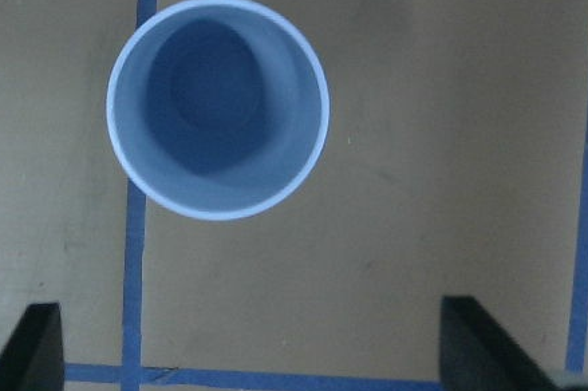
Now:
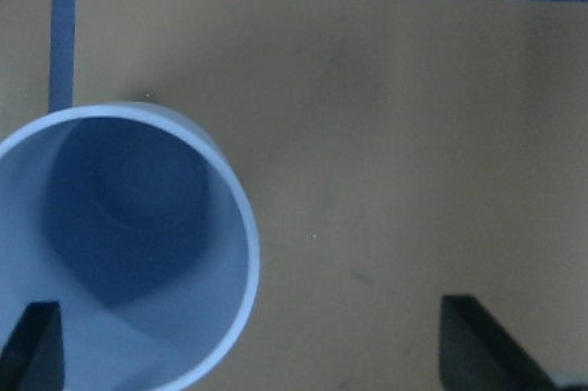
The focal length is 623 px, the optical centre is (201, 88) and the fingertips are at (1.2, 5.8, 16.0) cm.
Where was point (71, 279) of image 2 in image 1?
[168, 155]
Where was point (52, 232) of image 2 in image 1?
[150, 121]
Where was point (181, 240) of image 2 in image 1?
[242, 137]
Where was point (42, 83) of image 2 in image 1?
[130, 11]
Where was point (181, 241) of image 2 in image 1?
[243, 138]
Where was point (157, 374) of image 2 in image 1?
[230, 204]
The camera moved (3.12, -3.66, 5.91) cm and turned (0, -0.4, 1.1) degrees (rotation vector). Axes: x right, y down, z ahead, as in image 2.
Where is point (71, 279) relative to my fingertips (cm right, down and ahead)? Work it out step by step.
Same point in image 1: (168, 155)
Lens distortion: small
Without the rotation = (168, 155) rotated by (0, 0.4, -1.1) degrees = (174, 156)
Disparity in y = 156 - 279 = -123 px
Pixels from centre = 156 - 88 = 68 px
Depth = (focal length * move down - pixels from centre * move ahead) / disparity = (623 * (-3.66) - 68 * 5.91) / (-123) = (-2280.18 - 401.88) / (-123) = -2682.06 / (-123) = 21.8 cm
Right of the camera = (x - centre x) * depth / focal length = (71 - 201) * 21.8 / 623 = -4.5 cm
Down from the camera = (y - centre y) * depth / focal length = (279 - 88) * 21.8 / 623 = 6.7 cm
From the fingertips = (right, down, depth) - fingertips = (-4.5, 6.7, 21.8) - (1.2, 5.8, 16.0) = (-5.7, 0.9, 5.8) cm
Between the fingers? no
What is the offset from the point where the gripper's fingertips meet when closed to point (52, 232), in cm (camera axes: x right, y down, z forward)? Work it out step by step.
Same point in image 1: (150, 121)
Lens distortion: small
Without the rotation = (150, 121) rotated by (0, 0.4, -1.1) degrees = (155, 122)
Disparity in y = 122 - 232 = -110 px
Pixels from centre = 122 - 88 = 34 px
Depth = (focal length * move down - pixels from centre * move ahead) / disparity = (623 * (-3.66) - 34 * 5.91) / (-110) = (-2280.18 - 200.94) / (-110) = -2481.12 / (-110) = 22.6 cm
Right of the camera = (x - centre x) * depth / focal length = (52 - 201) * 22.6 / 623 = -5.4 cm
Down from the camera = (y - centre y) * depth / focal length = (232 - 88) * 22.6 / 623 = 5.2 cm
From the fingertips = (right, down, depth) - fingertips = (-5.4, 5.2, 22.6) - (1.2, 5.8, 16.0) = (-6.6, -0.6, 6.6) cm
Between the fingers? no
